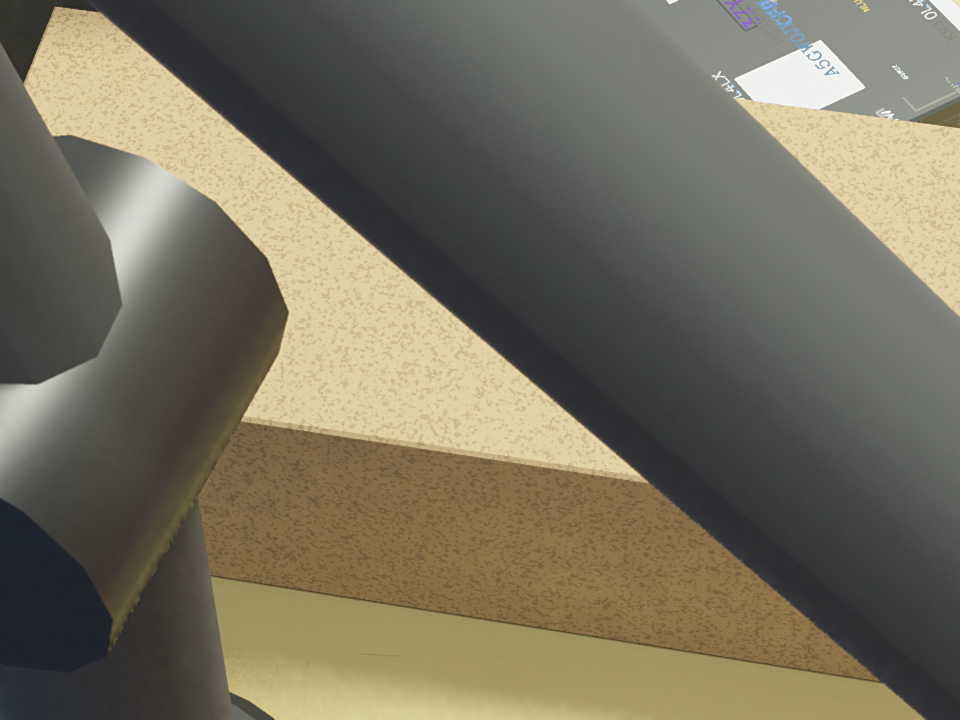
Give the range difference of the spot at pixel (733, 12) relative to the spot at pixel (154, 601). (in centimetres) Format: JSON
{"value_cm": 24.0}
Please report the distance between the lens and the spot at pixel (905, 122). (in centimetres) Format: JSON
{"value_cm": 53.9}
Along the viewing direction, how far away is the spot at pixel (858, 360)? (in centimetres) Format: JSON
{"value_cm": 28.0}
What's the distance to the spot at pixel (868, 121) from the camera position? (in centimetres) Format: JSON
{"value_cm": 53.9}
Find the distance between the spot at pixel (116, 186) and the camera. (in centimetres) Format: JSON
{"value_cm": 34.7}
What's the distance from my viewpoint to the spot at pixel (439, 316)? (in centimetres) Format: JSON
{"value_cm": 50.6}
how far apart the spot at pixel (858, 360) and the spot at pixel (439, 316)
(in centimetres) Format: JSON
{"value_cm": 23.2}
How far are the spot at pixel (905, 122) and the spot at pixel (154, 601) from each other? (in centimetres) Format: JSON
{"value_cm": 23.8}
